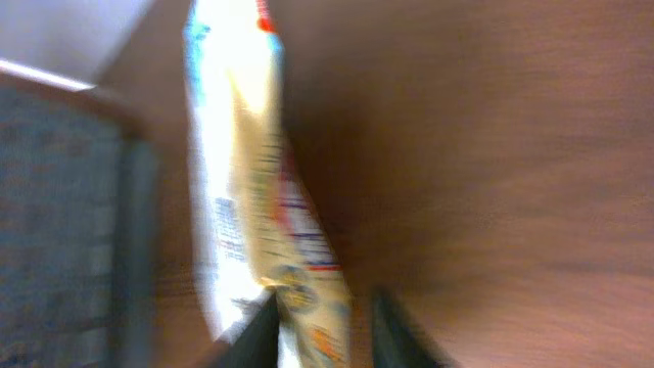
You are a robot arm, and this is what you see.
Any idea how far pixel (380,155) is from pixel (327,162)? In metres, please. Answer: 0.038
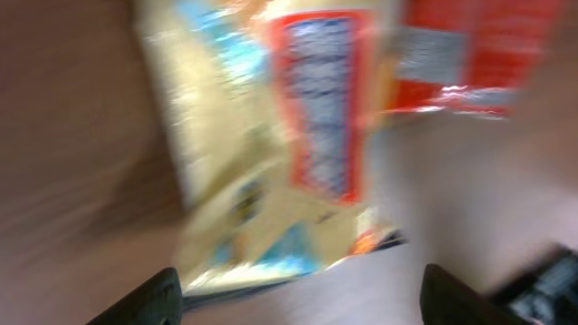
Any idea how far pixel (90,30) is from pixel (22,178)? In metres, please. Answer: 0.073
